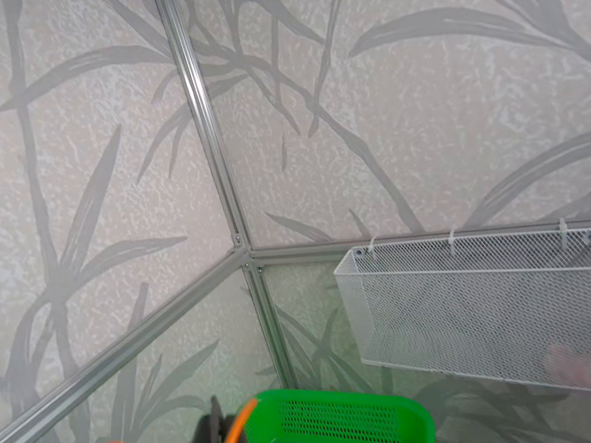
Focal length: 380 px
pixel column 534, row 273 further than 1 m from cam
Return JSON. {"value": false}
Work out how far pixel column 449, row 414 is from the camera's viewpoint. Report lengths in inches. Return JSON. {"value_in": 32.4}
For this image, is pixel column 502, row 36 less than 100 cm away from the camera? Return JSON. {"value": true}
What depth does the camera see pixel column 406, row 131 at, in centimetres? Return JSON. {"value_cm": 66.7}
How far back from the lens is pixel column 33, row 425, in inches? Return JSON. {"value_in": 17.7}
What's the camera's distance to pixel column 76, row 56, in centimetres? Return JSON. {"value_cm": 57.9}
